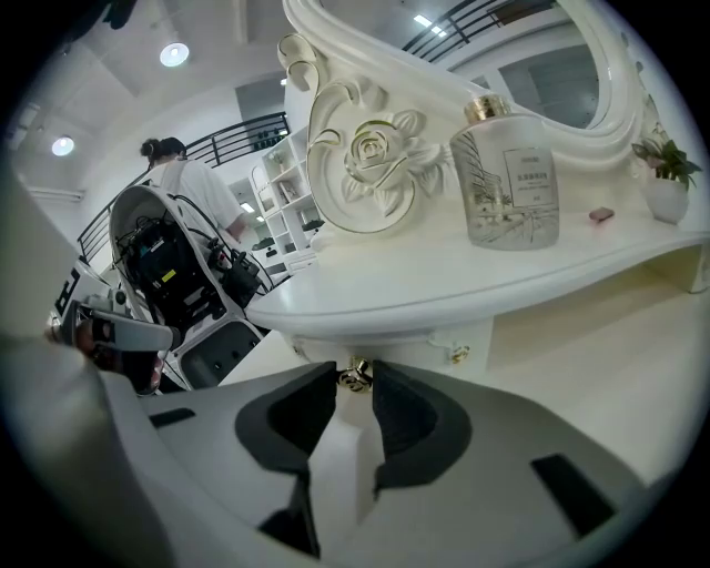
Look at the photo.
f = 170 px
**Question:** Is the gold knob near 356,375 more distant from the camera than 0.04 m?
**Answer:** yes

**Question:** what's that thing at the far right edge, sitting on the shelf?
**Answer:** a small plant in a white pot

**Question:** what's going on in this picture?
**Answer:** a gripper is reaching toward a gold knob on an ornate white vanity, with a person and some robot equipment in the background.

**Question:** Which one is farther, camera-wise: the surface at 276,229 or the surface at 227,158?
**Answer:** surface at 227,158

**Question:** What's the distance to the surface at 291,163 from the camera position? Measure in metres. Leave out the unit.
**Answer:** 1.49

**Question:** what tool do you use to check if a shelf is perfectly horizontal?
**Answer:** a spirit level

